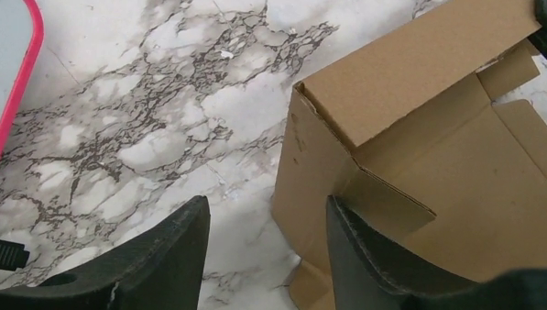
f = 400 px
(1) What distance is point (514, 255) from the camera at in cm? A rough figure will do. Number only.
Solution: 27
(2) What distance is point (31, 150) from the camera at in cm? A rough figure will do. Number only.
Solution: 23
(3) What distance is point (295, 300) from the camera at in cm? A rough figure will do. Number only.
Solution: 23
(4) What distance is point (331, 28) from the camera at in cm? A rough figure will do. Number only.
Solution: 30
